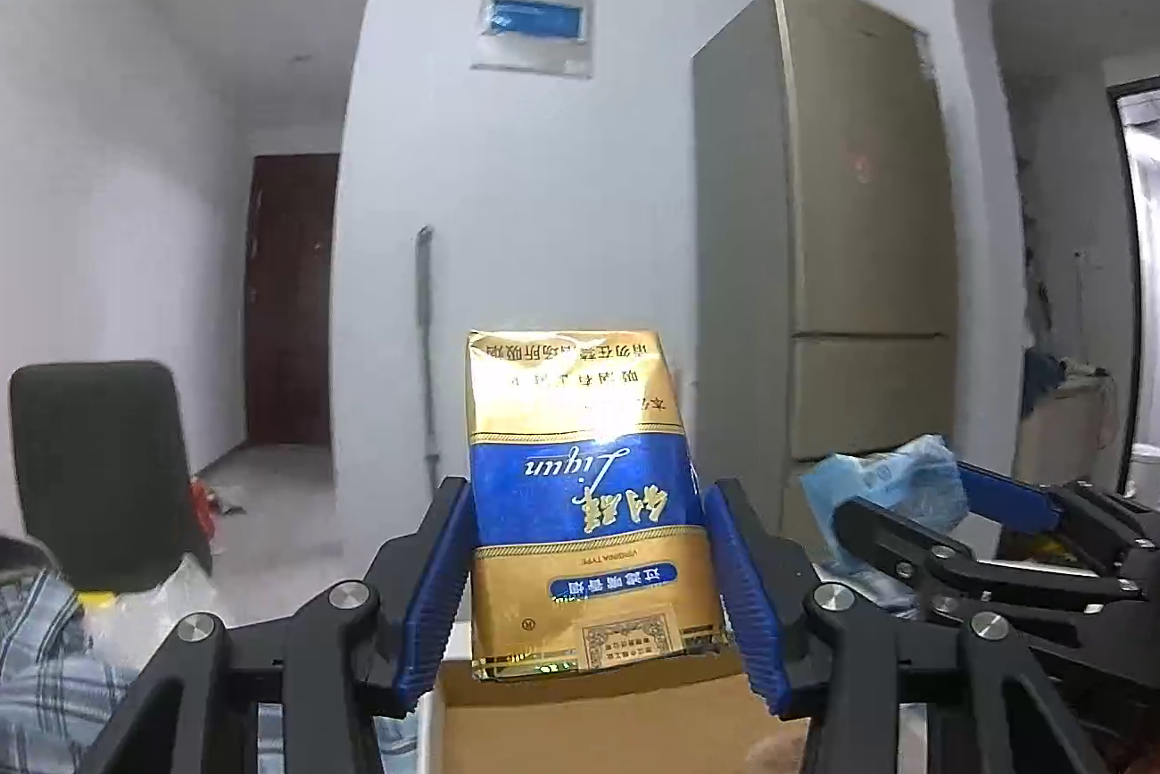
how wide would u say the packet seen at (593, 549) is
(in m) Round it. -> about 0.05 meters
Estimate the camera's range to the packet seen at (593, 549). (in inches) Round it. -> about 4 inches
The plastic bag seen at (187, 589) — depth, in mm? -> about 289 millimeters
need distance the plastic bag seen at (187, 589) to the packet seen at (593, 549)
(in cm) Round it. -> about 37 centimeters
